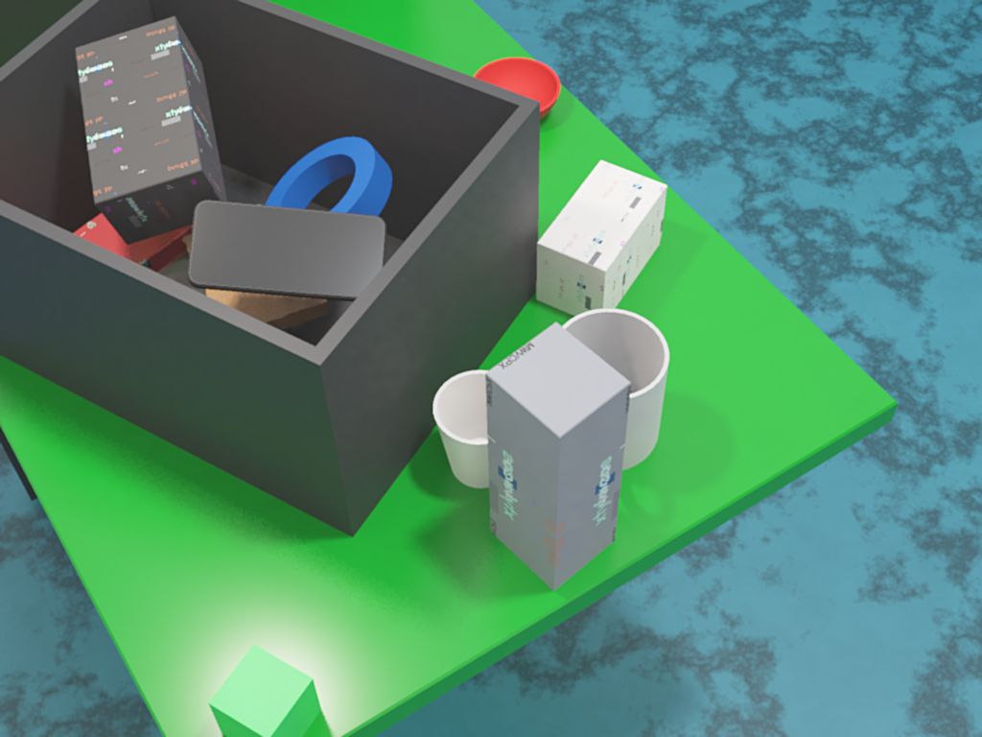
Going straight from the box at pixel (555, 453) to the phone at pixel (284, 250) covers 28 centimetres.
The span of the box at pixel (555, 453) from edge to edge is 10 centimetres.
